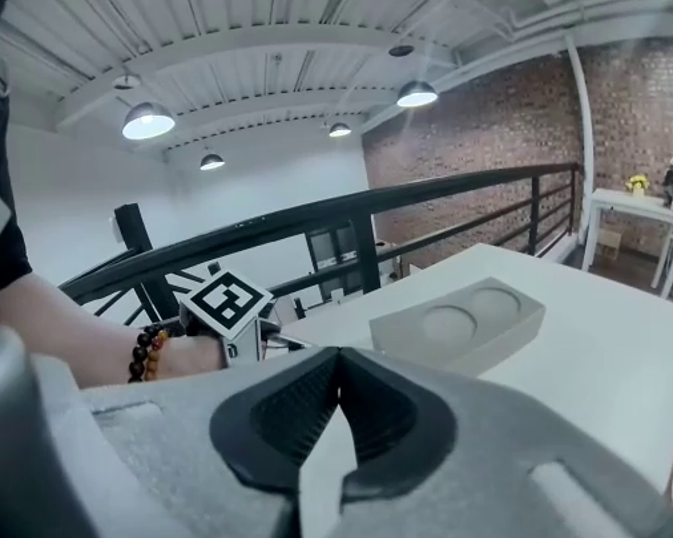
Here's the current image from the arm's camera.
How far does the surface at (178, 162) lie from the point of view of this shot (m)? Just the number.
3.80

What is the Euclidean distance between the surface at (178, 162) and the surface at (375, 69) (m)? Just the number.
4.86

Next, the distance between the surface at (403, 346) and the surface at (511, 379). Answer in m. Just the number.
0.16

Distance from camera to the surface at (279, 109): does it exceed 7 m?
no

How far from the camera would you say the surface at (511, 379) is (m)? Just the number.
0.20

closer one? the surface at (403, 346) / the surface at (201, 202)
surface at (403, 346)

